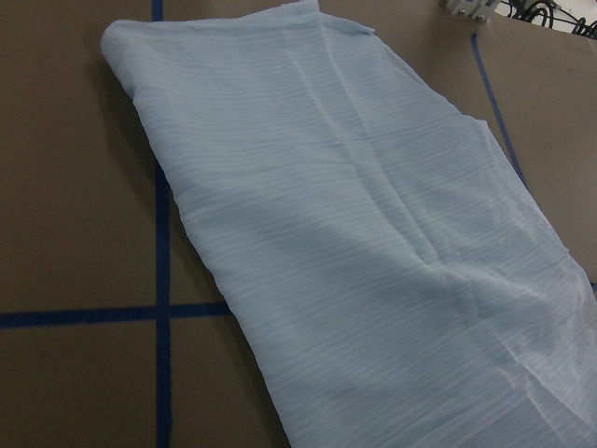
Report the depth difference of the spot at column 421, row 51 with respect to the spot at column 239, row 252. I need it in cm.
Approximately 18.6 cm.
